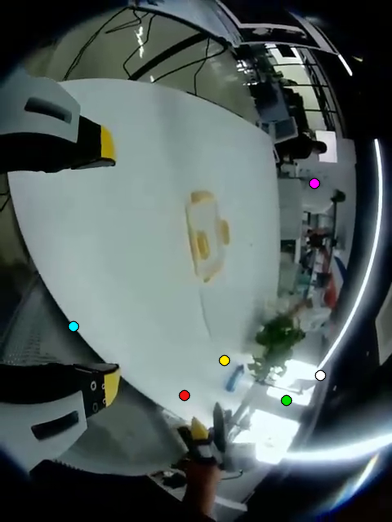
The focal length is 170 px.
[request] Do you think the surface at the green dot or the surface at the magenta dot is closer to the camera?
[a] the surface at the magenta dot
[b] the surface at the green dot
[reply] [a]
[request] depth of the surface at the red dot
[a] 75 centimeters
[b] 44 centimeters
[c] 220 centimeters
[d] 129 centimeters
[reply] [b]
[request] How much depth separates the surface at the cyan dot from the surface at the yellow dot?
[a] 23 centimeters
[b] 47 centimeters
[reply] [b]
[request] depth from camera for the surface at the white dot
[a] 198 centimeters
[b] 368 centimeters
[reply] [b]
